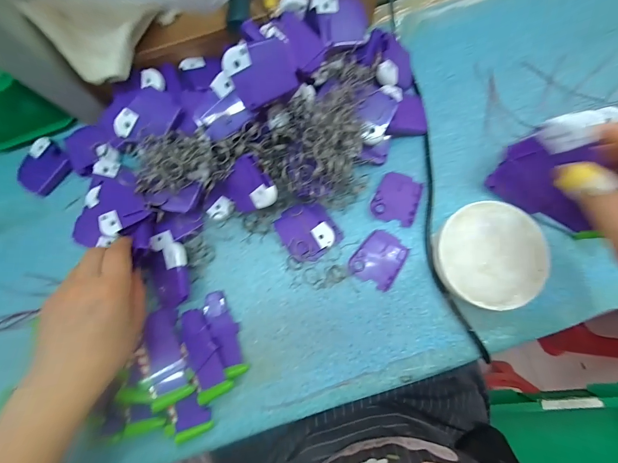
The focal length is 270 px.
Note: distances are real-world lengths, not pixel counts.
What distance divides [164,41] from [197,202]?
18.3cm

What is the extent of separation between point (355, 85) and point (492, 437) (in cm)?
53.5

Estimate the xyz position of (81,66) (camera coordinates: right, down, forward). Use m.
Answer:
(-0.220, -0.160, 0.263)

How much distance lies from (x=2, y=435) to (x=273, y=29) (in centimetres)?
39.8

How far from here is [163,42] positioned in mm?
299

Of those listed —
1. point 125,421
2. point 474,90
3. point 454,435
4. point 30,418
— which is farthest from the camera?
point 454,435

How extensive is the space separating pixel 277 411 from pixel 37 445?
0.629ft

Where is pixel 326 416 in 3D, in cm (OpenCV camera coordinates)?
(2.2, 23.3, 34.2)

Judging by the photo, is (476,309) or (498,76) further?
(498,76)

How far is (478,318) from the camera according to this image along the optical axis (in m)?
0.280

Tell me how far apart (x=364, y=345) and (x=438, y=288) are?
10.1 cm

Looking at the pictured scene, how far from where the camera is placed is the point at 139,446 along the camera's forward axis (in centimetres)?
27.9

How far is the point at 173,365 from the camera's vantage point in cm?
27.6

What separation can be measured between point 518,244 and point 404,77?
0.752ft

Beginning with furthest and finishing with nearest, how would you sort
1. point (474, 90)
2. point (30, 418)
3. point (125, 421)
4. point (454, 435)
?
point (454, 435) → point (474, 90) → point (125, 421) → point (30, 418)

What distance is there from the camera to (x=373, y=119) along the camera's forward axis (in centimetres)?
29.3

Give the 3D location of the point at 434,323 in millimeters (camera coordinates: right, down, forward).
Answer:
(133, 98, 288)

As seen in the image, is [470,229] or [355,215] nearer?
[470,229]

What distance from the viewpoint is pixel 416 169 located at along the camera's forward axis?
0.320 m

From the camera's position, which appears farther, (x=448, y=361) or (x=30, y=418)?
(x=448, y=361)

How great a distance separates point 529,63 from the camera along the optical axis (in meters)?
0.335

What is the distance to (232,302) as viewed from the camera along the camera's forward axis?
0.303m

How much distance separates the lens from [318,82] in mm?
300
